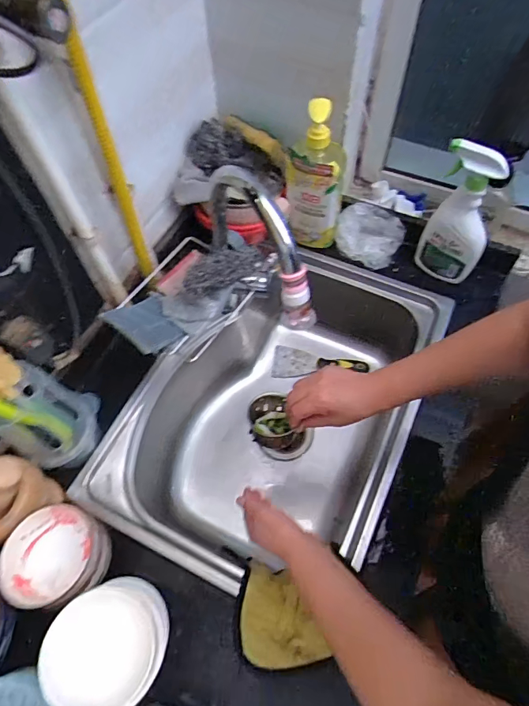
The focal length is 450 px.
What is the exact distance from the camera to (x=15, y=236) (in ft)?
1.772

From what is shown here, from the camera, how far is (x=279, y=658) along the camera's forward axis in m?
0.546

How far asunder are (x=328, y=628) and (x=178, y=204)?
67.3 cm

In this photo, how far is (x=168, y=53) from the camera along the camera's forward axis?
2.268 feet

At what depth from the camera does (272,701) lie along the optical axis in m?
0.564

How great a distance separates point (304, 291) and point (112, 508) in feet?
1.362

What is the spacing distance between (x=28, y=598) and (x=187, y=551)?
0.200m

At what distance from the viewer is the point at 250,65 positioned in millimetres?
748

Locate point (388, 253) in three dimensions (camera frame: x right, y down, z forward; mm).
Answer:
(240, -193, 860)

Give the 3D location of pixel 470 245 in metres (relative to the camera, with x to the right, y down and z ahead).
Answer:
(0.343, -0.179, 0.744)

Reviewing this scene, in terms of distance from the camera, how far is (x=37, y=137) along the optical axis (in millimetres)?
502

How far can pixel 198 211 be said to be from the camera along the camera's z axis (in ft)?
2.638

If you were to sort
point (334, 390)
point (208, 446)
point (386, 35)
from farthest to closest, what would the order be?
point (208, 446)
point (386, 35)
point (334, 390)

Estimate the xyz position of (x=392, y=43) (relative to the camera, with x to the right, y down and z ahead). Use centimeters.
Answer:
(21.2, -51.1, 73.7)

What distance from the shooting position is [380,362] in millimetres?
909

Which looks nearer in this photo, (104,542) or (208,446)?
(104,542)

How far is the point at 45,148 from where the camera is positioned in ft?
1.699

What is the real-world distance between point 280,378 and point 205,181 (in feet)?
1.380

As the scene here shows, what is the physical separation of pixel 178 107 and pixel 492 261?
61.8 centimetres

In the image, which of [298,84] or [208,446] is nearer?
[298,84]

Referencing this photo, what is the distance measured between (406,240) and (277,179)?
0.271 meters

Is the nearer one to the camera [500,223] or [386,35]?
[386,35]

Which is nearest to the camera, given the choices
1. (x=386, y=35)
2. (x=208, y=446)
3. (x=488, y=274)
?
(x=386, y=35)
